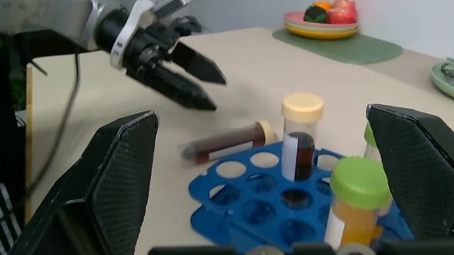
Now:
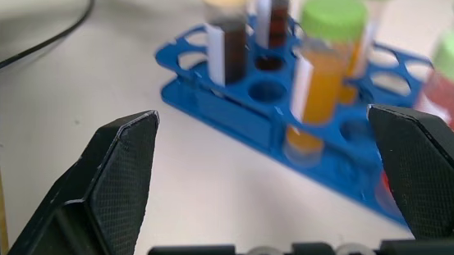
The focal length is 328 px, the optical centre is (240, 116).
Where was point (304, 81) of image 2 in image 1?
[335, 236]
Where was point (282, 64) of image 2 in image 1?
[308, 200]
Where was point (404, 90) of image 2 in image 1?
hidden
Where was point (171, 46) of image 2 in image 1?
[202, 176]
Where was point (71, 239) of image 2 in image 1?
on the gripper
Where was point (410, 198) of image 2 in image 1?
on the gripper
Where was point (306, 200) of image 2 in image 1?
out of view
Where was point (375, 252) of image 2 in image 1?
on the gripper
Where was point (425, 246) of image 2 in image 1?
on the gripper
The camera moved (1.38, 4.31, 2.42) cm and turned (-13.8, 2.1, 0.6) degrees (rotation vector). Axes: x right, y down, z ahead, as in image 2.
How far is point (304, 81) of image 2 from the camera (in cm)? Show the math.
Match in image 1: (335, 236)
Lens distortion: small
With the camera's turn undone = (335, 236) rotated by (13.8, -2.1, -0.6) degrees = (318, 151)
Shift in y = 151 − 81 = 70 px
Pixels from centre = 151 − 116 = 35 px
Depth = (focal length × move down − pixels from centre × move ahead) / shift = (328 × 4.31 − 35 × 2.42) / 70 = (1413.68 − 84.7) / 70 = 1328.98 / 70 = 19.0 cm
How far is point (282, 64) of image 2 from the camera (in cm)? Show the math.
Match in image 1: (308, 200)
Lens distortion: small
With the camera's turn undone = (308, 200) rotated by (13.8, -2.1, -0.6) degrees = (294, 118)
Shift in y = 118 − 64 = 54 px
Pixels from centre = 118 − 116 = 2 px
Depth = (focal length × move down − pixels from centre × move ahead) / shift = (328 × 4.31 − 2 × 2.42) / 54 = (1413.68 − 4.84) / 54 = 1408.84 / 54 = 26.1 cm
